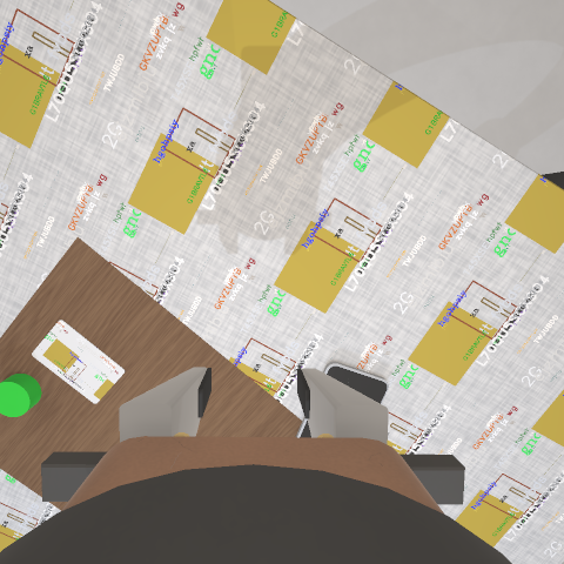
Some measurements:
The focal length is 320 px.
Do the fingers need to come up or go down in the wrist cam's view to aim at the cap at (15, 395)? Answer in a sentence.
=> In the camera picture, the vertical way to aim at the cap at (15, 395) is down.
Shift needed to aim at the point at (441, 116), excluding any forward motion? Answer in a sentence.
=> To face the point at (441, 116) head-on, the hand should translate 16.9 cm right and 18.2 cm up.
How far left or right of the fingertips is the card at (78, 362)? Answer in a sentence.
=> The side offset from the fingertips to the card at (78, 362) works out to 18.8 cm left.
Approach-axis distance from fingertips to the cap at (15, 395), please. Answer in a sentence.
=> To be level with the cap at (15, 395), the gripper must still advance 18.4 cm.
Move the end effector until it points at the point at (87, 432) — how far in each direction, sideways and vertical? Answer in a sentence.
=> You point straight at the point at (87, 432) after moving 18.6 cm left and 13.9 cm down.
